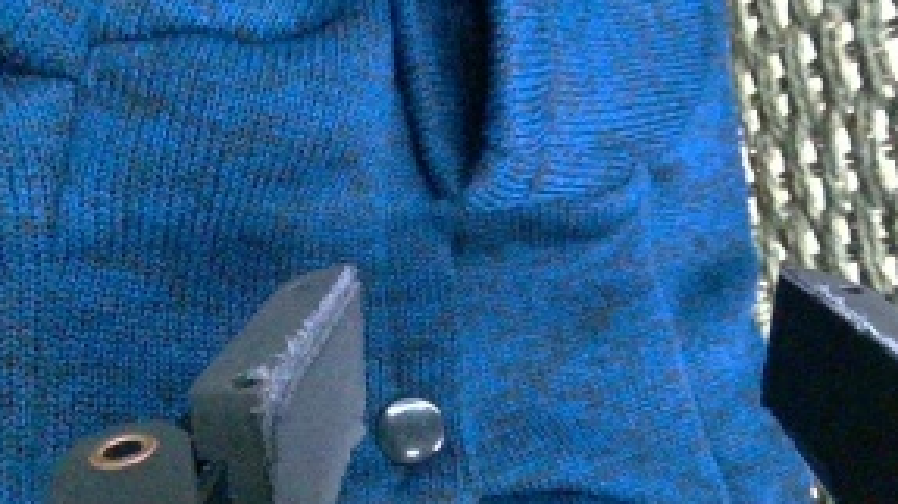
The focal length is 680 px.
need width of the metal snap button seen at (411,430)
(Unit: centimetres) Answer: I'd estimate 1.1 cm.
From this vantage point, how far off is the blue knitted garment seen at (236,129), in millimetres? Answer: Around 114 mm.
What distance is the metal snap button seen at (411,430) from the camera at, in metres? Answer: The metal snap button seen at (411,430) sits about 0.125 m away.
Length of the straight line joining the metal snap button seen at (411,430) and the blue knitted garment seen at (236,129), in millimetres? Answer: Approximately 61 mm.
